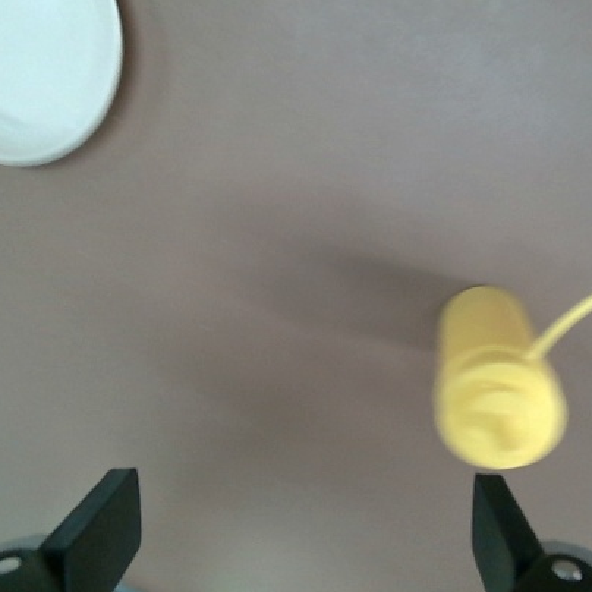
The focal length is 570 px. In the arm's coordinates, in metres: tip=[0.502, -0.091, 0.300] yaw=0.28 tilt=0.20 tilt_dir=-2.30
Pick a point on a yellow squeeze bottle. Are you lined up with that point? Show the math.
Yellow squeeze bottle: pixel (498, 386)
Where the gripper would land: (395, 269)
Offset right in the image ~ 0.067 m
Offset up in the image ~ -0.024 m
Image right, in the arm's axes = (cos(yaw), sin(yaw)) = (cos(0.28), sin(0.28)) = (0.961, 0.276)
Image up, in the arm's axes = (-sin(yaw), cos(yaw)) = (-0.276, 0.961)
Move = offset right * image right + offset up * image up = 0.067 * (0.961, 0.276) + (-0.024) * (-0.276, 0.961) = (0.071, -0.005) m
Goal = tip + move = (0.502, -0.091) + (0.071, -0.005) = (0.573, -0.096) m
Length of the move = sqrt(0.071**2 + (-0.005)**2) = 0.071 m
Lined up (within 0.02 m)? 0.071 >= 0.02, so no
